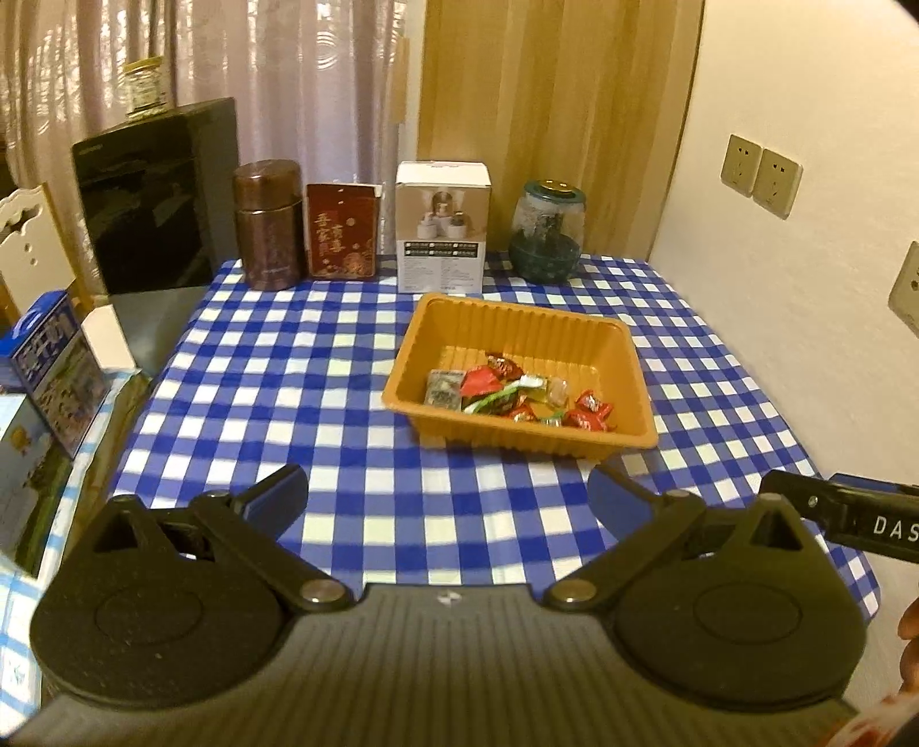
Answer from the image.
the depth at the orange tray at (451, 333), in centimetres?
It's about 57.1 centimetres away.

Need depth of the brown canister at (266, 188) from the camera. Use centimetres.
I'd estimate 55.8 centimetres.

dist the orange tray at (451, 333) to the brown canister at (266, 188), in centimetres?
My estimate is 35.3 centimetres.

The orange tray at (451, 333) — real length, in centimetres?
Somewhere around 27.8 centimetres.

